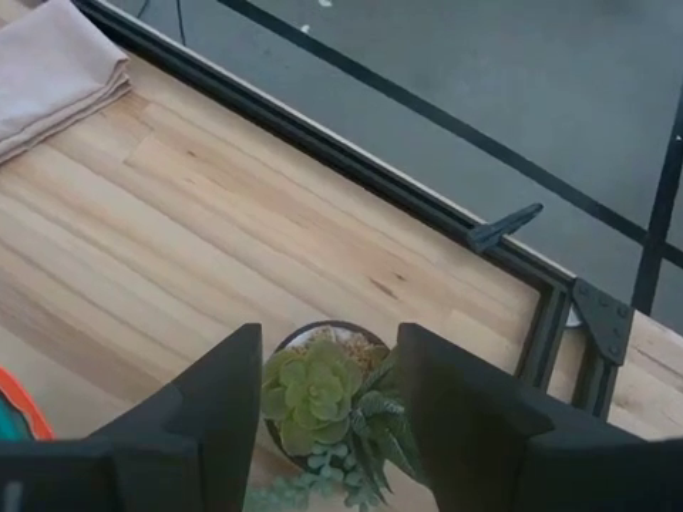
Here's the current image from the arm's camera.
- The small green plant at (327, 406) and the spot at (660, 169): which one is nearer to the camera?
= small green plant at (327, 406)
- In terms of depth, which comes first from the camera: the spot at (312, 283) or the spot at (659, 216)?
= spot at (312, 283)
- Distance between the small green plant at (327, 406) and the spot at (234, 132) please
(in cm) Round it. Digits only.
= 28
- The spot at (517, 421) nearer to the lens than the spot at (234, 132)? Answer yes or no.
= Yes.
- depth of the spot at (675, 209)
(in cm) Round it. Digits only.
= 184
